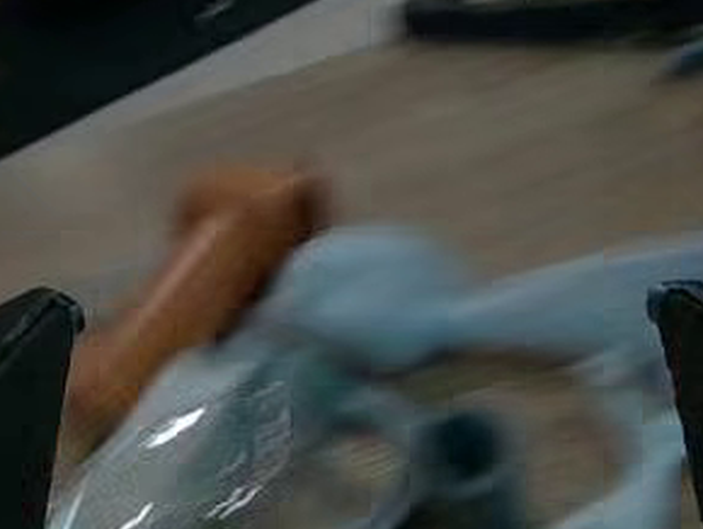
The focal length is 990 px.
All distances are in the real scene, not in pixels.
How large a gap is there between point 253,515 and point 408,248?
3.75 inches

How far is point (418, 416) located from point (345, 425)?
22mm

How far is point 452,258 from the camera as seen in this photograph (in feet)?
1.172

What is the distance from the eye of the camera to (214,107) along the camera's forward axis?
1.626 ft

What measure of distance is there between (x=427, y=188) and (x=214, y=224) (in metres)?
0.093

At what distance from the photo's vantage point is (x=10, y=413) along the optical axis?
8.9cm

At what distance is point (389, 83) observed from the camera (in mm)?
471

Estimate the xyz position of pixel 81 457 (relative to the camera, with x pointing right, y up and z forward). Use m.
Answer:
(-0.082, -0.058, 0.303)

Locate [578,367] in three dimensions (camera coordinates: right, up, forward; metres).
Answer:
(0.067, -0.030, 0.299)

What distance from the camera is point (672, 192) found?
0.360m

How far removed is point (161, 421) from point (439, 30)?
0.895 ft

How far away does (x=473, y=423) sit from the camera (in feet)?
0.850

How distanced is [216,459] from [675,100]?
0.241 m

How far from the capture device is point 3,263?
0.421 metres

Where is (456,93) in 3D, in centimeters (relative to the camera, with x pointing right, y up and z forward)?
(4.8, 7.8, 45.0)

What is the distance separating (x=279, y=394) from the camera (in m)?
0.302

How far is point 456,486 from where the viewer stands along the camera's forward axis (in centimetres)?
24.8
